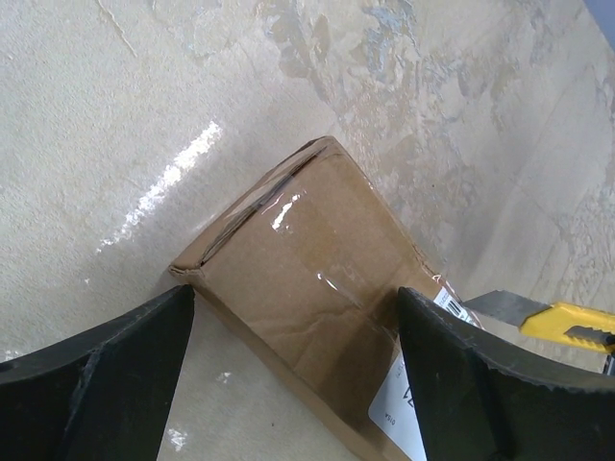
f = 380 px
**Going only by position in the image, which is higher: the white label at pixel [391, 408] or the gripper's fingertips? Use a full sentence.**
In the image, the gripper's fingertips appear higher than the white label at pixel [391, 408].

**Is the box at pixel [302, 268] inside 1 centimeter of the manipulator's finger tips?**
no

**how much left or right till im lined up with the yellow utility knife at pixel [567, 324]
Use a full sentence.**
Measured sideways from the fingers, the position of the yellow utility knife at pixel [567, 324] is 11.8 centimeters right.

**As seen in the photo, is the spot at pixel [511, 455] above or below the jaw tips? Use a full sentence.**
The spot at pixel [511, 455] appears below the jaw tips in the photo.

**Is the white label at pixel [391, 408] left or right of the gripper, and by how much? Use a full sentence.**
The lateral shift required before the jaws line up with the white label at pixel [391, 408] is 3.7 centimeters right.

